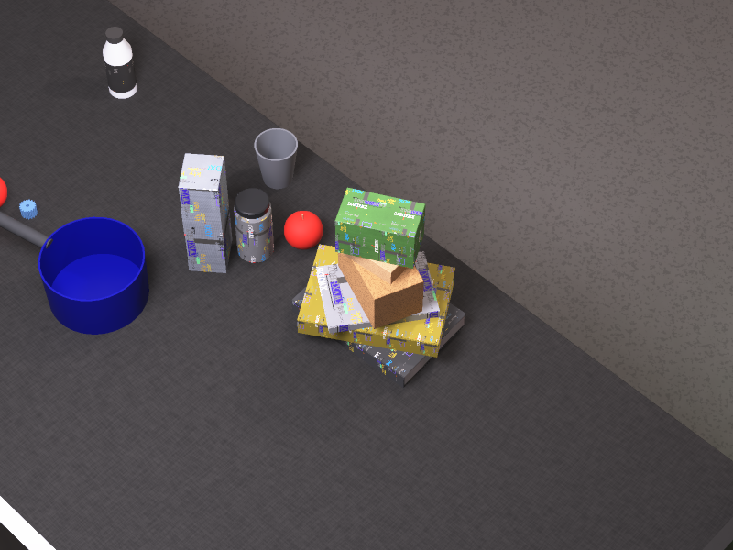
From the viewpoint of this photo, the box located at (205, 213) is 8.5 feet away.
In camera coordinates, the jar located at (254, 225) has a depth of 8.7 feet.
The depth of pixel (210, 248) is 8.8 feet.
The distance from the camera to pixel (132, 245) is 8.8 feet.
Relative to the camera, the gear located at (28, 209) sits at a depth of 9.1 feet.
